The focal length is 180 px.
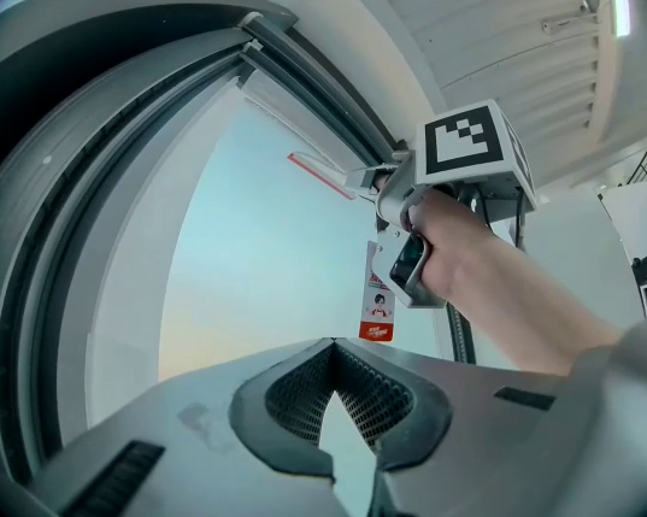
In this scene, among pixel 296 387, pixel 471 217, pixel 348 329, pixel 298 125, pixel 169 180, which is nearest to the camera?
pixel 296 387

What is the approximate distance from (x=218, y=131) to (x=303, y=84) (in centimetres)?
13.3

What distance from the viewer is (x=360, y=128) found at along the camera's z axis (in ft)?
0.89

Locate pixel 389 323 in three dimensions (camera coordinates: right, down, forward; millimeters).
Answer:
(64, 64, 166)

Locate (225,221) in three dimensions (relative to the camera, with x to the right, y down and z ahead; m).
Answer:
(-0.095, -0.036, 0.164)

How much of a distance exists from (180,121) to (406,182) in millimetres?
195

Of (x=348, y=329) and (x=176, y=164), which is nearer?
(x=176, y=164)

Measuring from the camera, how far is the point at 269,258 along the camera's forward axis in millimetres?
190

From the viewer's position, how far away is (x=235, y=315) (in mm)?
146

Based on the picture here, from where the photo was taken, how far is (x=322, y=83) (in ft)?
0.67

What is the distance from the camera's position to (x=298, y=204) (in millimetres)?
248

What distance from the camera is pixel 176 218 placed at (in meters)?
0.13

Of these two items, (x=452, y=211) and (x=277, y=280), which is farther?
(x=277, y=280)

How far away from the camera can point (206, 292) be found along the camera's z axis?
13.4 centimetres

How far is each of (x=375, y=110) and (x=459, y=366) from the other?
1145 mm

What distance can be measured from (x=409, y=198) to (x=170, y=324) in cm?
19.3

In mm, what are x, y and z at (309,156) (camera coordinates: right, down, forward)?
(-27, -187, 305)

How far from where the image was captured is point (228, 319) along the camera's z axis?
140 mm

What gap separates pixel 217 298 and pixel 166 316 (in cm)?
4.2

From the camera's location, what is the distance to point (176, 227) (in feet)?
0.42

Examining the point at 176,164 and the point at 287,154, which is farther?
the point at 287,154

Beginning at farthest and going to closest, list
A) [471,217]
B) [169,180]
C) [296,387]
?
[169,180] > [471,217] > [296,387]

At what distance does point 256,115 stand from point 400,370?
34.6 centimetres
